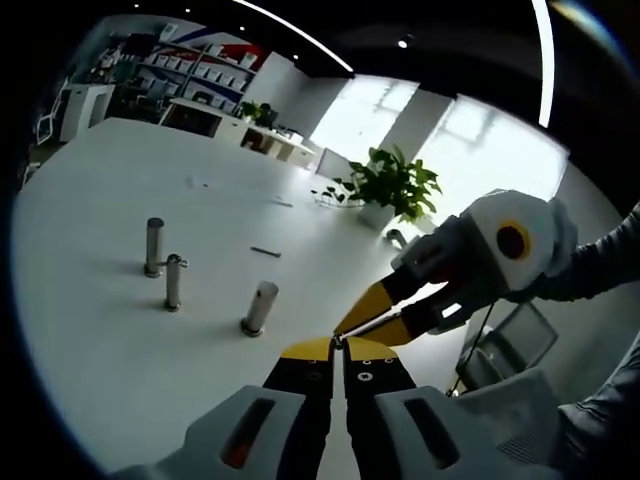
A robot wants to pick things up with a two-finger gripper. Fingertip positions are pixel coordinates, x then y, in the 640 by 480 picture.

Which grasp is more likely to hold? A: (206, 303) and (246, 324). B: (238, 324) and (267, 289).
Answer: B

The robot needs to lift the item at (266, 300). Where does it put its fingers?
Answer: [[240, 299], [277, 318]]

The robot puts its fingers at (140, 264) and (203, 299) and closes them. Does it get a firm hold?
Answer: Yes

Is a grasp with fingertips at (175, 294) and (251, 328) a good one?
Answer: No

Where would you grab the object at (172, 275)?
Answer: [[155, 301], [188, 265]]

